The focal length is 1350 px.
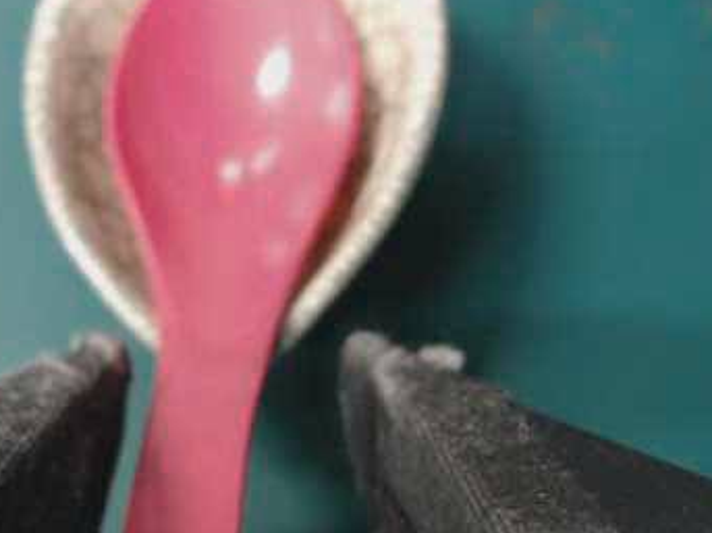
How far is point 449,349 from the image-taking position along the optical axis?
0.189m

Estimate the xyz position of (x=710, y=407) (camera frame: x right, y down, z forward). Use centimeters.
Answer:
(4.8, 1.9, 18.6)

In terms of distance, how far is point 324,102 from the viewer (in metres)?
0.195

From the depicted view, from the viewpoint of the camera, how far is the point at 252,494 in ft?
0.604

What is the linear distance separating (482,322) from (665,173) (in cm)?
3.8

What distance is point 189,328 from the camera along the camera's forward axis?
174 millimetres

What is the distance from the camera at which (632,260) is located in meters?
0.200

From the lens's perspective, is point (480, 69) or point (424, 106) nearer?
point (424, 106)

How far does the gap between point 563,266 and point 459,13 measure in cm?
5.3

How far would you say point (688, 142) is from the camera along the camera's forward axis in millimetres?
211

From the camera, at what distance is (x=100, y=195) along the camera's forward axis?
195 millimetres

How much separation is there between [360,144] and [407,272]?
0.83 inches

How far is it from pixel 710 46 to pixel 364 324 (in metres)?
0.075

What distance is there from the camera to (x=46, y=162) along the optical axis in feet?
0.624

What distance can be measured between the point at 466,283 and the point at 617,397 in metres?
0.028

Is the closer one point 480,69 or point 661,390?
point 661,390

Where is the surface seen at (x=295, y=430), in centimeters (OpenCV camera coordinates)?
(-0.8, 2.3, 18.9)

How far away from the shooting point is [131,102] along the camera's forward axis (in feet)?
0.647

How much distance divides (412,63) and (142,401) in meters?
0.062

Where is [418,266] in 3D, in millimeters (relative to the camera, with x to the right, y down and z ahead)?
(9, 0, 201)
